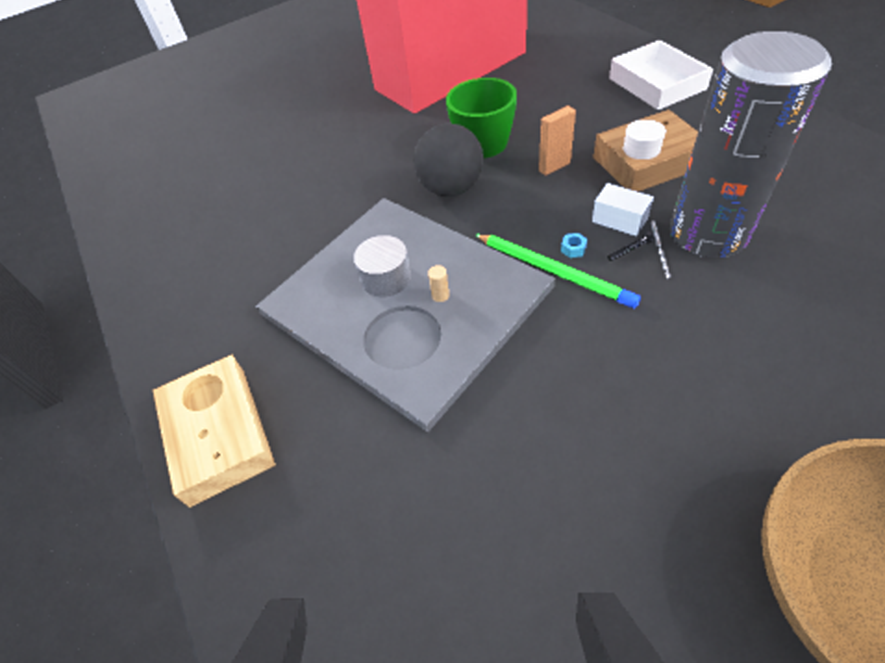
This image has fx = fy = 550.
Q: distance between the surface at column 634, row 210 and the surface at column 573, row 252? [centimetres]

Roughly 5.3 cm.

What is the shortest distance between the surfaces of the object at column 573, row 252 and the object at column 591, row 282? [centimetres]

Roughly 1.3 cm.

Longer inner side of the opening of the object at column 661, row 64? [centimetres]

Roughly 6.5 cm.

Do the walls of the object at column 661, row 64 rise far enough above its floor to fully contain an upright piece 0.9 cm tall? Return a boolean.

True

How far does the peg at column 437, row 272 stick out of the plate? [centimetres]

Roughly 2.4 cm.

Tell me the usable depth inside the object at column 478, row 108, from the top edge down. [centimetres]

Roughly 4.3 cm.

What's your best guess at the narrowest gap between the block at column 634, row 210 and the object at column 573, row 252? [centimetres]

Roughly 2.5 cm.

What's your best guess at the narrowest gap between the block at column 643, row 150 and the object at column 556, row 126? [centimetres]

Roughly 2.1 cm.

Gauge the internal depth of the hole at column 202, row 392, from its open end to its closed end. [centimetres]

Roughly 1.0 cm.

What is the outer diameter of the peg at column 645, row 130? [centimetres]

Roughly 2.8 cm.

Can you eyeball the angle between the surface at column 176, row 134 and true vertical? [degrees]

Roughly 90°.

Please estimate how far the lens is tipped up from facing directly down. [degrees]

Roughly 37°.

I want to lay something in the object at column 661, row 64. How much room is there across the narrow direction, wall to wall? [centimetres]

Roughly 5.1 cm.

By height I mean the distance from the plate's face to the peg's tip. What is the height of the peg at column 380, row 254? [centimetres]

Roughly 2.5 cm.

